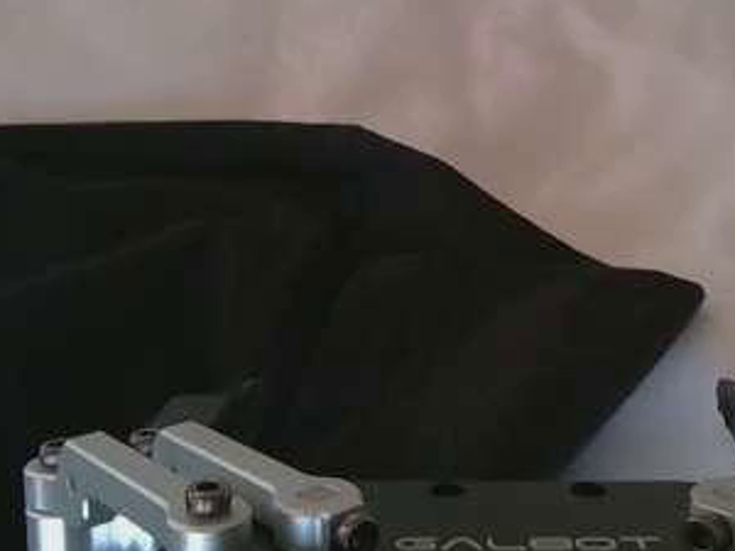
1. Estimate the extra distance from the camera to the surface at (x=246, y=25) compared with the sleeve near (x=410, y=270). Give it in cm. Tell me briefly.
9.4 cm.
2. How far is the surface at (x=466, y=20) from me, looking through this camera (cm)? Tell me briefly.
Close to 35.4 cm.
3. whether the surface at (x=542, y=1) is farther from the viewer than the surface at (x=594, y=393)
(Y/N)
Y
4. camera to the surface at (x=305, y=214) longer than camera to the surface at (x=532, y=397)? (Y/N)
Y
